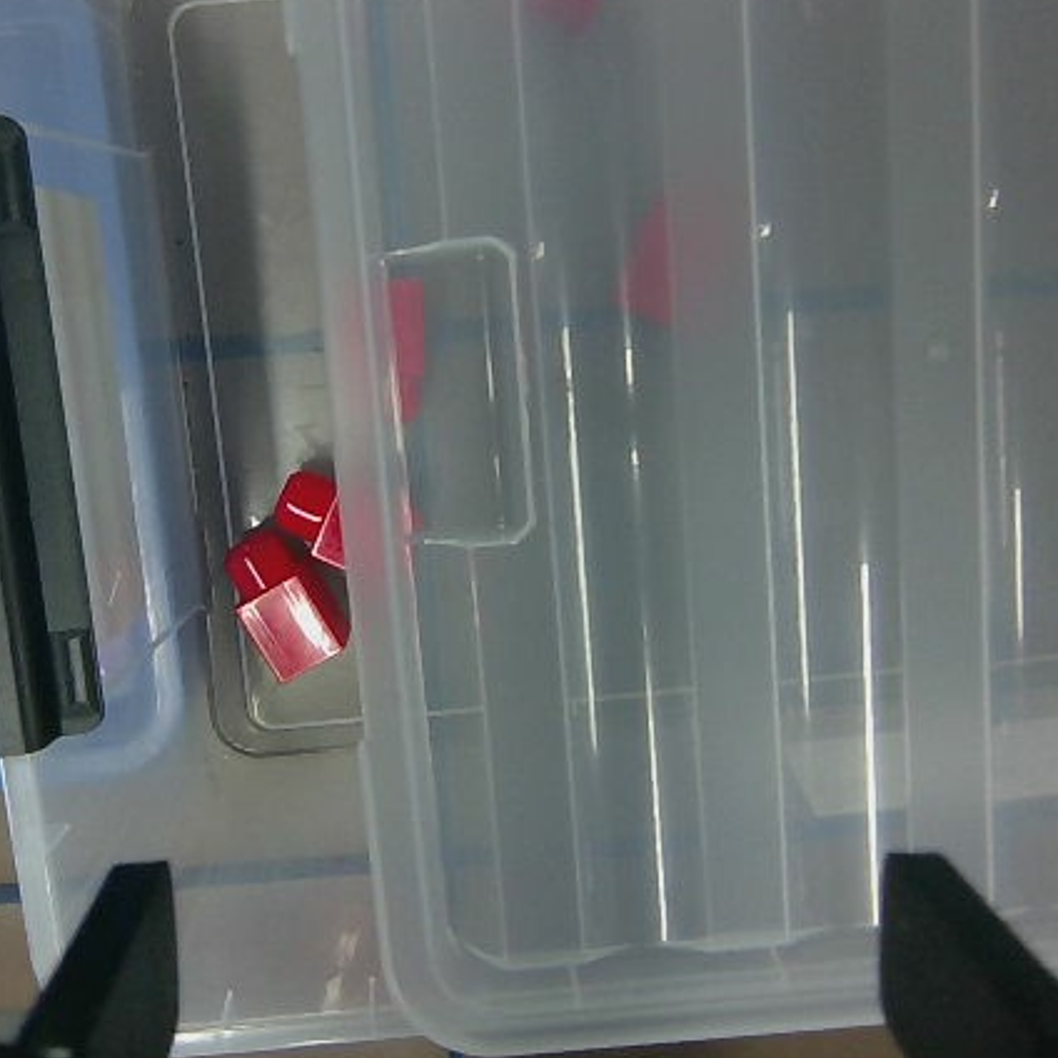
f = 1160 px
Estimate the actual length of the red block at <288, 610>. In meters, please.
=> 0.059
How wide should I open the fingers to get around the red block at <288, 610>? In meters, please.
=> 0.035
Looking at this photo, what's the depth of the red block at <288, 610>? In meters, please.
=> 0.469
